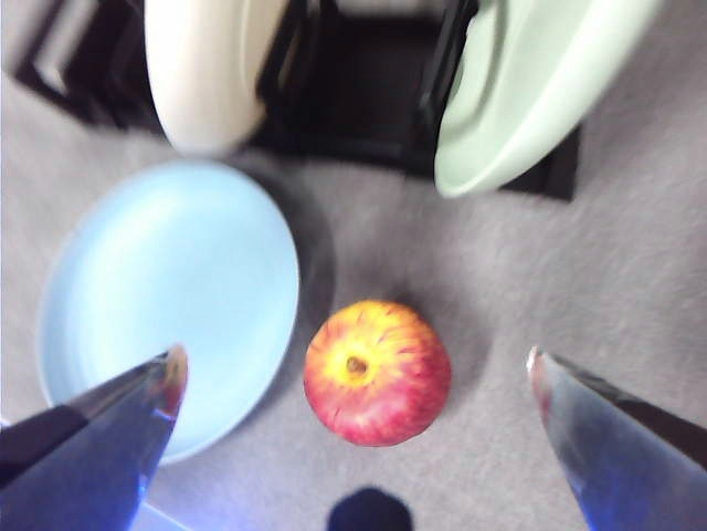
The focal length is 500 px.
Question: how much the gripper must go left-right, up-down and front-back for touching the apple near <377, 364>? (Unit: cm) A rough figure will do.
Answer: right 1 cm, down 5 cm, forward 8 cm

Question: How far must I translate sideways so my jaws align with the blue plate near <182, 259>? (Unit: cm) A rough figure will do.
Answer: left 13 cm

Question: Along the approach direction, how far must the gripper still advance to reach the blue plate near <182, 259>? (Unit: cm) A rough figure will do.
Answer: 22 cm

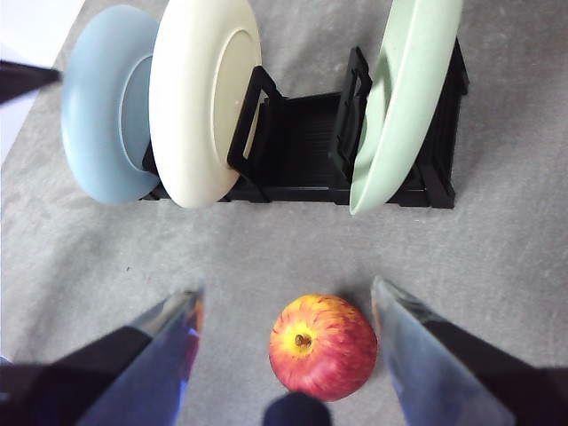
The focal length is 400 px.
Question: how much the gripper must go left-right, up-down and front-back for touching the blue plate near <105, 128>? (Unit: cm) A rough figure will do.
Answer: left 16 cm, up 1 cm, forward 24 cm

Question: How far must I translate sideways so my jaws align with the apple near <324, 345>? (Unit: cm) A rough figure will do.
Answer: right 2 cm

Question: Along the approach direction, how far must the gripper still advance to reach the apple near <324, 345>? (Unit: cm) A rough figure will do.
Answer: 9 cm

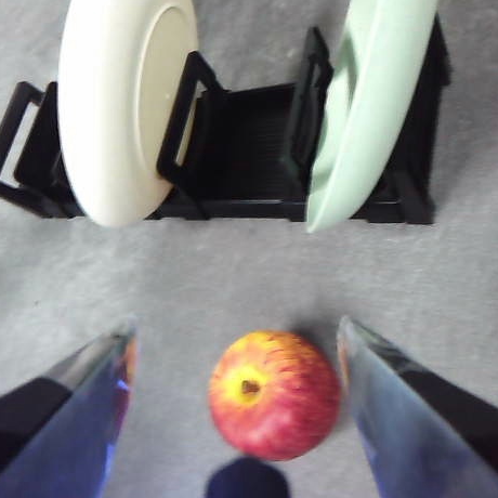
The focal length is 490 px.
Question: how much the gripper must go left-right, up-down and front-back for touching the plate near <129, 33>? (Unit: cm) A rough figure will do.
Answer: left 6 cm, up 8 cm, forward 18 cm

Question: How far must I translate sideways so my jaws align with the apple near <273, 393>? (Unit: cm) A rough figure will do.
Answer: right 2 cm

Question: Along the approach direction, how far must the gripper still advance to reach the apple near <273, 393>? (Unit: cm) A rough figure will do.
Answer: 10 cm

